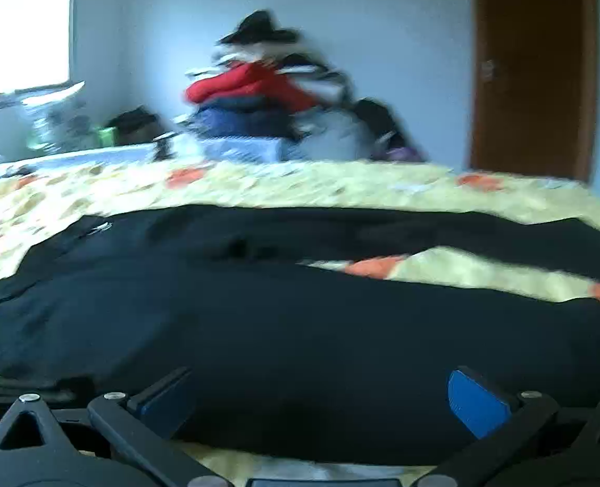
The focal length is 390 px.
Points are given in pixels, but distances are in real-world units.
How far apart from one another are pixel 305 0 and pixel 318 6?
102 millimetres

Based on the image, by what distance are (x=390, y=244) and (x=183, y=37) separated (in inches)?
110.12

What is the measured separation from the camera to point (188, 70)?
257.8cm

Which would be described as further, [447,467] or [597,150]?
[597,150]

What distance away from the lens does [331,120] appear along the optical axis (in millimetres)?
2119

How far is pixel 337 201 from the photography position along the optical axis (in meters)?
0.517

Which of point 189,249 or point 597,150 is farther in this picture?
point 597,150

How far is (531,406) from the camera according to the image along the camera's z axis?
74 millimetres

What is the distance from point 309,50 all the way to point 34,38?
187.9 cm

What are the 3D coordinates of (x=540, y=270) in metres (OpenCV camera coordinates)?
(0.217, 0.020, 0.304)

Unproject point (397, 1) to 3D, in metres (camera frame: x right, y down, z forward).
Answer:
(0.581, -1.562, 2.085)

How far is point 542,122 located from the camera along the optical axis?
203.7 centimetres

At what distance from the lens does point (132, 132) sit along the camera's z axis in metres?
2.525

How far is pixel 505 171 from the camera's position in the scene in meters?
2.210

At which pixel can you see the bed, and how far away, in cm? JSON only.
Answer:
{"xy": [277, 186], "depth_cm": 61.2}

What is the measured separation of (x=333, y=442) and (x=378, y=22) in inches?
100.60

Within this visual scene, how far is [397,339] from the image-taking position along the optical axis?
0.225 m
